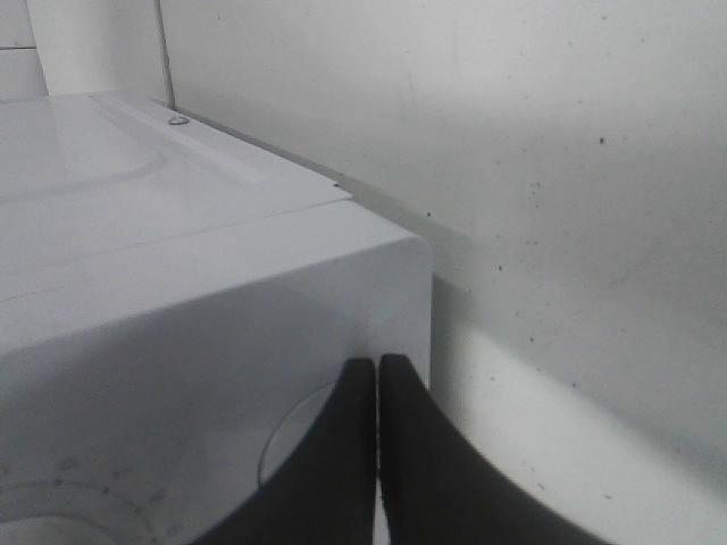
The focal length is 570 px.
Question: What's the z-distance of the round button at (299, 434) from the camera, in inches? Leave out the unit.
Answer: 3.3

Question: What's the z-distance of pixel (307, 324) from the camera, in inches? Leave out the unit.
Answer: 4.3

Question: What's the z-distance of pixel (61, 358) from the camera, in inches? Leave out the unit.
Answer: 3.4

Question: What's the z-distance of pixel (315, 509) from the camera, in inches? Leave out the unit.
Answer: 2.6

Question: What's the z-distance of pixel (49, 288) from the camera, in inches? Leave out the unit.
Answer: 3.8

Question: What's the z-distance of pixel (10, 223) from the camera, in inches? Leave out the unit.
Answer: 4.8

